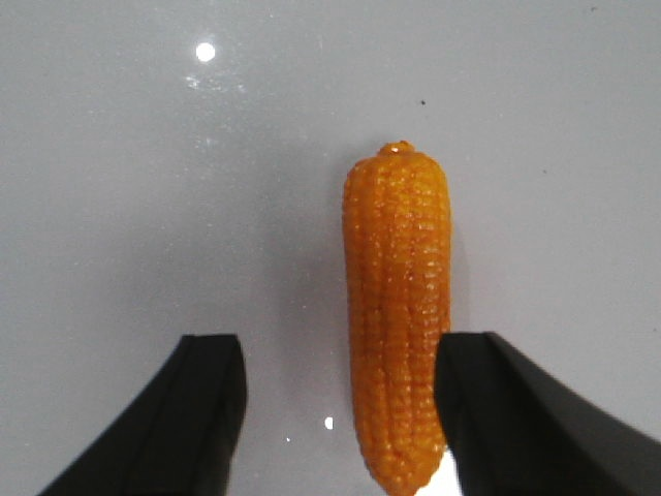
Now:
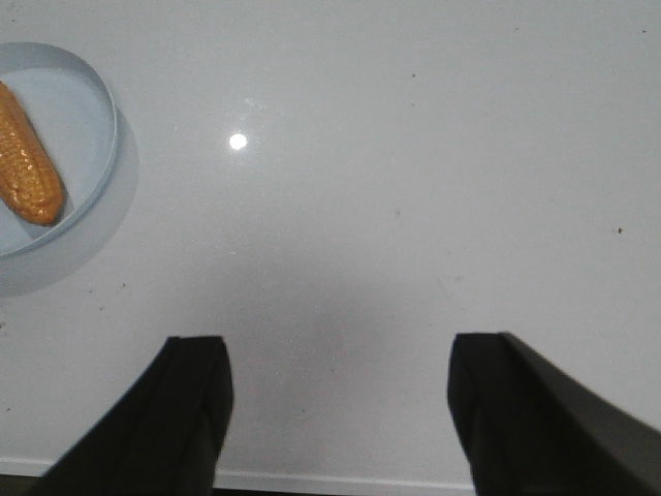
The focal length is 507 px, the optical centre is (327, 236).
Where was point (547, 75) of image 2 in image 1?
[643, 96]
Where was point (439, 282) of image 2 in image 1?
hidden
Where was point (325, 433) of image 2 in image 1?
out of view
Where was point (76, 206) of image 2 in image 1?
out of view
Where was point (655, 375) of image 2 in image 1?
out of view
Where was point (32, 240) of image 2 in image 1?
out of view
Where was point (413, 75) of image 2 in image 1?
[421, 102]
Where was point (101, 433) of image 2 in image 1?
on the gripper
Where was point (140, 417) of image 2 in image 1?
on the gripper
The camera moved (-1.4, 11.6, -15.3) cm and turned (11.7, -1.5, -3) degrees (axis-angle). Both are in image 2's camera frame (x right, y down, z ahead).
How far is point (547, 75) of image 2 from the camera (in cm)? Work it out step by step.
In image 1: (643, 96)
Lens distortion: small
Without the rotation = (643, 96) rotated by (-11.7, 1.5, 3) degrees = (656, 218)
Parallax in y = 218 - 75 = 143 px
Pixels from centre = 218 - 236 = -18 px
Depth = (focal length · move down - pixels from centre · move ahead) / parallax = (507 · 11.6 - (-18) · (-15.3)) / 143 = (5881.2 - 275.4) / 143 = 5605.8 / 143 = 39.2 cm
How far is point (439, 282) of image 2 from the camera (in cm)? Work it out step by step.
In image 1: hidden, so can't triangulate
Depth ≈ 34.5 cm
